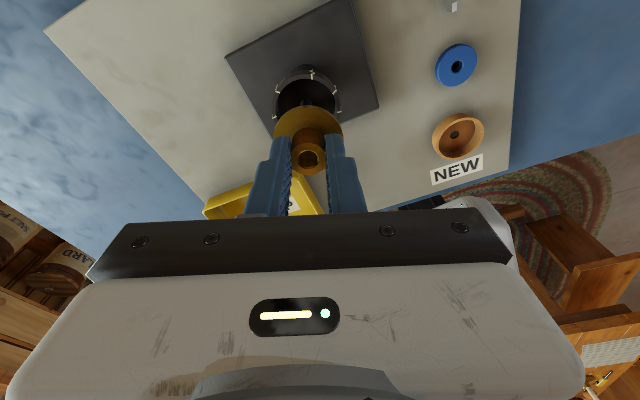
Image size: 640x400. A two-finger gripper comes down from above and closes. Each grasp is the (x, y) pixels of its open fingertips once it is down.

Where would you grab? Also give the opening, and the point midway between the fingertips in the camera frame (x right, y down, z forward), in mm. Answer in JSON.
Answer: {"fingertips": [[429, 156], [483, 110]], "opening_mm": 77, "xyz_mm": [169, -82, 319]}

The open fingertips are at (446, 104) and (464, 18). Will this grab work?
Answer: Yes

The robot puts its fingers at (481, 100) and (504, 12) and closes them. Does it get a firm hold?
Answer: No

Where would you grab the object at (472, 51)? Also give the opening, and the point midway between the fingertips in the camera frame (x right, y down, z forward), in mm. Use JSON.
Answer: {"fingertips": [[434, 93], [475, 32]], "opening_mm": 63, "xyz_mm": [142, -143, 270]}

